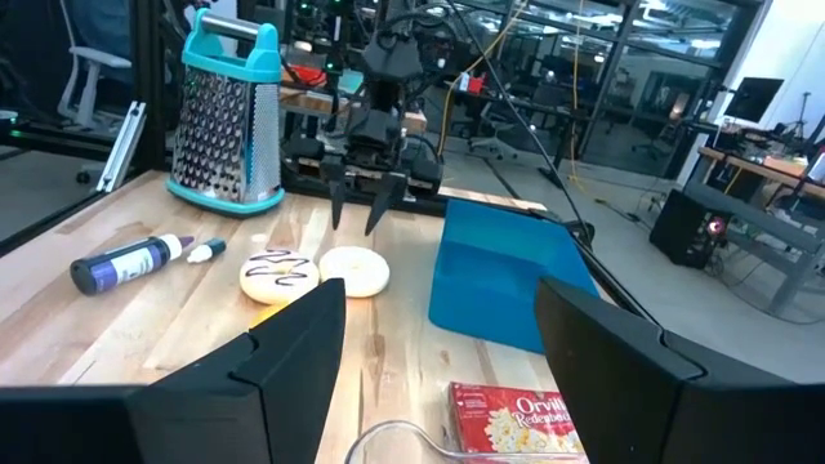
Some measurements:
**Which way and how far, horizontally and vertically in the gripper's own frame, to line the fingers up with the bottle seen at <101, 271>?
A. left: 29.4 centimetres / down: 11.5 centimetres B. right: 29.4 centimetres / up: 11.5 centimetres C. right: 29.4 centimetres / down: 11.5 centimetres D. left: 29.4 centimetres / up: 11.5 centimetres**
A.

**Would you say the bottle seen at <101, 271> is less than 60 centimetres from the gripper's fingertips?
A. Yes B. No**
A.

